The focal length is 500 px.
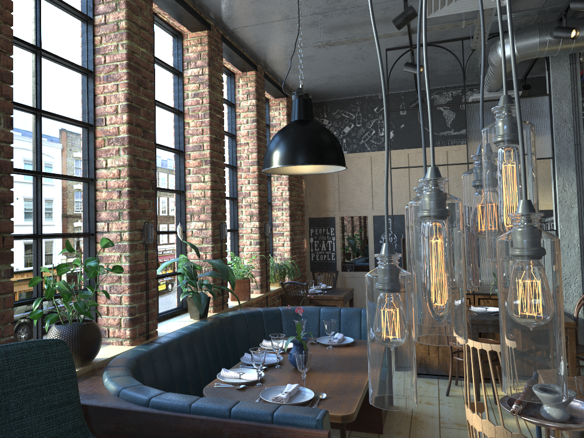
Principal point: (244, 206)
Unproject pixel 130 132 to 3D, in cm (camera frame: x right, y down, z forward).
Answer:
(-70, -45, 310)

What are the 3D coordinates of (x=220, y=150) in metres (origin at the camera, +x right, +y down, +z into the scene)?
(-0.21, -0.49, 4.41)

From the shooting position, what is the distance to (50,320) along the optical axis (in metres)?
2.54

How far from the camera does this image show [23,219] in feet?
8.67

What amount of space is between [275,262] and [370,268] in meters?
1.37

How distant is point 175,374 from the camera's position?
121 inches

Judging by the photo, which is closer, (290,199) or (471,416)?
(471,416)

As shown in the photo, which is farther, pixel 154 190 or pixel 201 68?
pixel 201 68

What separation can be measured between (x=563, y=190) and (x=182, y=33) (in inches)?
145

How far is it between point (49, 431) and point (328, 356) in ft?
6.25

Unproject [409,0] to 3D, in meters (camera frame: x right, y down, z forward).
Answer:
(1.34, -1.67, 4.07)

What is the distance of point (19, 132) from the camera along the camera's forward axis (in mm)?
2637

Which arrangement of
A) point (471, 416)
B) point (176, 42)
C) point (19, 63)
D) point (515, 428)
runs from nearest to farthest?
1. point (471, 416)
2. point (19, 63)
3. point (515, 428)
4. point (176, 42)

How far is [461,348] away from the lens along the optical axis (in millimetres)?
4320

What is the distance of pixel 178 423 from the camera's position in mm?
1956

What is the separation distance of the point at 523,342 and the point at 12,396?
1.73 metres

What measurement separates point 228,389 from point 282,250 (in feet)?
12.8

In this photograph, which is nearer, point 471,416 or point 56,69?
point 471,416

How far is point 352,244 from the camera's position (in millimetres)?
6965

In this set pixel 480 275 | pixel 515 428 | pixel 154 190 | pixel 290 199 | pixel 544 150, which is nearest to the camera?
pixel 480 275

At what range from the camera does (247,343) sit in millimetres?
4058

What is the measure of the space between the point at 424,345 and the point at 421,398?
70cm

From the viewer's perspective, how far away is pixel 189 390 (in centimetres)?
318
